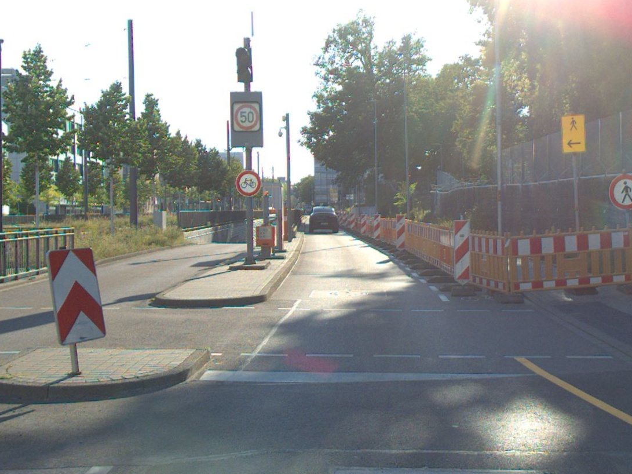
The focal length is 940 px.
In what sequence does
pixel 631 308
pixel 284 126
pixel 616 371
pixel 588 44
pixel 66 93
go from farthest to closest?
pixel 284 126 → pixel 588 44 → pixel 66 93 → pixel 631 308 → pixel 616 371

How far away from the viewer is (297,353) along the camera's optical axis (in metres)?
10.1

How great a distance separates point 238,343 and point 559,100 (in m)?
54.0

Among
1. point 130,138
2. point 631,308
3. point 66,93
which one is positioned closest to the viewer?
point 631,308

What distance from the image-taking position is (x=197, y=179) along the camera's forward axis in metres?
57.8

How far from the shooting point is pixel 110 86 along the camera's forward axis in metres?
37.1

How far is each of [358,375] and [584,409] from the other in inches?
93.2

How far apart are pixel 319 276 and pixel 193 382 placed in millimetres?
13289

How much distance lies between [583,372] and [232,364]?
3.42 metres

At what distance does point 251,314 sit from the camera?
1399cm

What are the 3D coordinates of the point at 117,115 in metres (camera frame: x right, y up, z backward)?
(-7.77, 4.56, -37.25)

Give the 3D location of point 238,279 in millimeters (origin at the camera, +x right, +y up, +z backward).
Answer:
(-1528, -802, -18844)

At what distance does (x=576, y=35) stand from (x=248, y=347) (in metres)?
26.8

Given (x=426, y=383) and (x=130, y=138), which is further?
(x=130, y=138)

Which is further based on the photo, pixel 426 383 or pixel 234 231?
pixel 234 231

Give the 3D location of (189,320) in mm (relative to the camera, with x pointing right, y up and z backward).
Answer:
(-1733, -1096, -13092)

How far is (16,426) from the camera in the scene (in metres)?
6.77

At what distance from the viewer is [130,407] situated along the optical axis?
749cm

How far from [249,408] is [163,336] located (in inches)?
172

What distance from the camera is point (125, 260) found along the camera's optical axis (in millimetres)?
28333

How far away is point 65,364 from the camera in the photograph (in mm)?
8622

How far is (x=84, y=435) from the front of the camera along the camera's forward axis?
6637 mm

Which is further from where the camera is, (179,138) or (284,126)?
(179,138)
